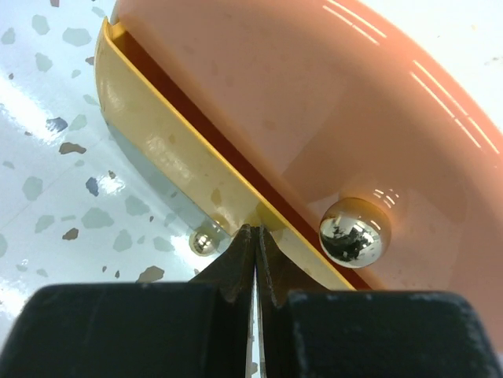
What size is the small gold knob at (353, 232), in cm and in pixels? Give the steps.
True size ≈ 2.2 cm
Edges: (323, 217), (386, 249)
Apparent size = √((386 - 323)² + (249 - 217)²) = 71 px
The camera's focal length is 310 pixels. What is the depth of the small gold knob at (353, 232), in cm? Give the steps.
Depth = focal length × true size / apparent size = 310 × 2.2 / 71 = 9.6 cm
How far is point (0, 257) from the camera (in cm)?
23.4
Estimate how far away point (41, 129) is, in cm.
24.6
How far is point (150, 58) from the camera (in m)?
0.12
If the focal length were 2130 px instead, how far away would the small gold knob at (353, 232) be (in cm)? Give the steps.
Depth = focal length × true size / apparent size = 2130 × 2.2 / 71 = 66.0 cm
